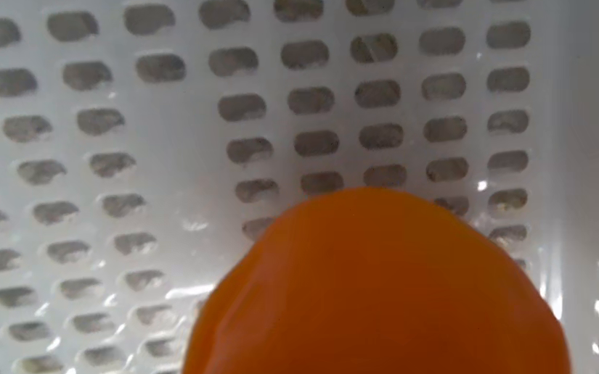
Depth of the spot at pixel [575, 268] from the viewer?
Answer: The spot at pixel [575, 268] sits about 0.124 metres away.
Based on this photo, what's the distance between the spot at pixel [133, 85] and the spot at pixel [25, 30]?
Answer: Roughly 0.023 metres in a straight line.
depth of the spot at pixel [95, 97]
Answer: 0.127 metres or so.
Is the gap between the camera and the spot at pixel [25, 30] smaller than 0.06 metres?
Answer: No
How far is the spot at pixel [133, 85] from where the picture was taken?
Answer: Maybe 0.126 metres.
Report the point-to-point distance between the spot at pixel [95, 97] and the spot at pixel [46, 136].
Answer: Looks like 0.015 metres.
